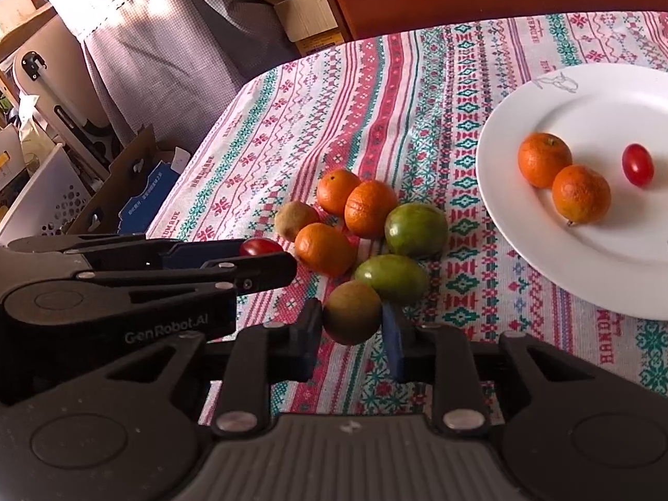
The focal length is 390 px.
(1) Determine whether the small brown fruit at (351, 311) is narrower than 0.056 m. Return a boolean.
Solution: true
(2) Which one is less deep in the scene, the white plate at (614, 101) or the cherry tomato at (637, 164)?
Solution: the cherry tomato
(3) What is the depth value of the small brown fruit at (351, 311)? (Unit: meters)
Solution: around 0.138 m
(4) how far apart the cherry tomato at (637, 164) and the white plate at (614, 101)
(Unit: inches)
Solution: around 3.1 in
